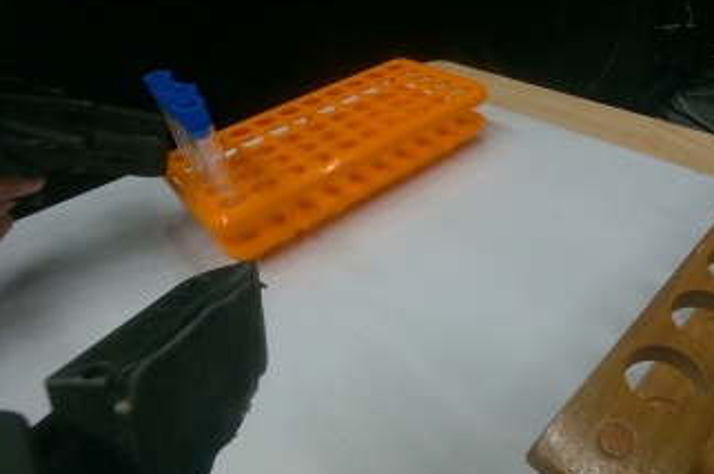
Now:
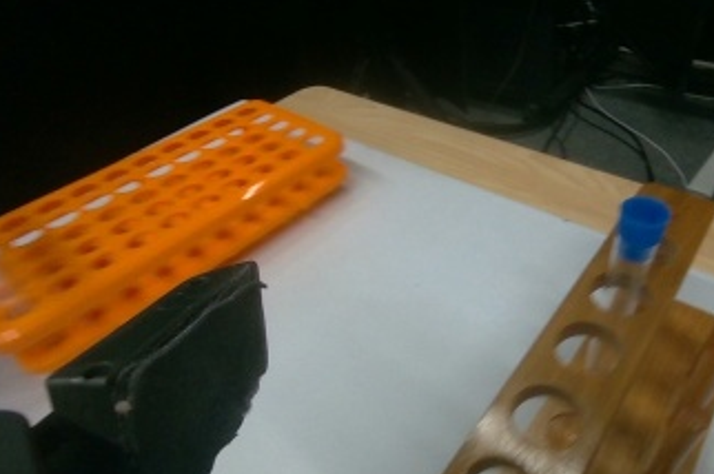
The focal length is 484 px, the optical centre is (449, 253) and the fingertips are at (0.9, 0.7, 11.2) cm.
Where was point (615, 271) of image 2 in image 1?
out of view
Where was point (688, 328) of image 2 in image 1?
out of view
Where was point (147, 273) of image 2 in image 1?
[317, 190]
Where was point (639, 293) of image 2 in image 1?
out of view
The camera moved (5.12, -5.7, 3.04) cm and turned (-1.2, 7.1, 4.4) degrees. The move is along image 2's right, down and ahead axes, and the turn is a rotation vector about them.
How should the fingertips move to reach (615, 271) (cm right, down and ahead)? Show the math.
In image 1: out of view, so can't triangulate
Depth ~ 18.3 cm
Right of the camera = (x - centre x) * depth / focal length = (615 - 449) * 18.3 / 484 = 6.3 cm
Down from the camera = (y - centre y) * depth / focal length = (271 - 253) * 18.3 / 484 = 0.7 cm
Offset = (right, down, depth) - fingertips = (6.3, 0.7, 18.3) - (0.9, 0.7, 11.2) = (5.4, 0.0, 7.1) cm
Is that point where the fingertips would close? no
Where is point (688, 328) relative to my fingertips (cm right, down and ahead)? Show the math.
In image 1: out of view, so can't triangulate
Depth ~ 25.4 cm
Right of the camera ~ 12.7 cm
Down from the camera ~ 4.0 cm
Offset = (right, down, depth) - fingertips = (12.7, 4.0, 25.4) - (0.9, 0.7, 11.2) = (11.8, 3.3, 14.2) cm
Is that point where the fingertips would close? no
